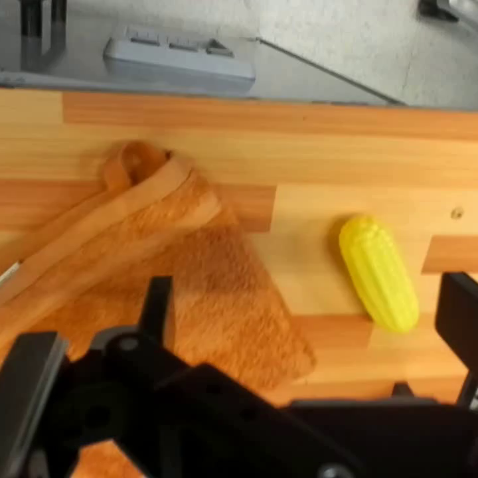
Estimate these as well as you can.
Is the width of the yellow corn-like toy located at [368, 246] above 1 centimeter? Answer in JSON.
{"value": true}
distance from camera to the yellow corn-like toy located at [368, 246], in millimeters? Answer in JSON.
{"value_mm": 289}
